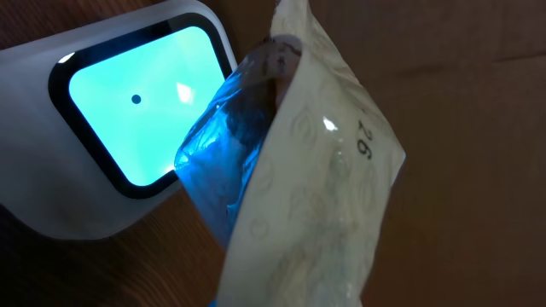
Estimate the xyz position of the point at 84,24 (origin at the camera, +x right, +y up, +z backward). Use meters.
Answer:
(-0.120, 0.082, -0.176)

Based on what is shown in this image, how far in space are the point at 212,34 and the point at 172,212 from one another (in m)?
0.155

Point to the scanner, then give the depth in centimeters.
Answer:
(128, 111), 13.1 centimeters

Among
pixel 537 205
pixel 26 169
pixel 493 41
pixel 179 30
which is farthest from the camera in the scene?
pixel 537 205

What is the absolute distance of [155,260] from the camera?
0.222m

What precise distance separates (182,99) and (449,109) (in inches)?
7.29

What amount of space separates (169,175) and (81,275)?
9.6 cm

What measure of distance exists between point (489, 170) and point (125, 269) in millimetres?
287

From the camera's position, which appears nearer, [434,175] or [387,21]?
[387,21]

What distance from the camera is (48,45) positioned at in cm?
10.5

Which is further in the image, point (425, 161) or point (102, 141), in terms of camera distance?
point (425, 161)

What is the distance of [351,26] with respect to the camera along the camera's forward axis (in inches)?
7.55

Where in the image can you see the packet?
(316, 188)

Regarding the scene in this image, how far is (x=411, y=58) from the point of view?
7.47 inches

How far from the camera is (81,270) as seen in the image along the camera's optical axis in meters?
0.173

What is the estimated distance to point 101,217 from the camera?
0.131 metres

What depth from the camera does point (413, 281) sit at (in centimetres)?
33.5

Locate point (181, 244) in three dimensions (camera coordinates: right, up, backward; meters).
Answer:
(-0.079, -0.082, -0.245)

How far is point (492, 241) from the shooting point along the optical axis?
25.6 centimetres
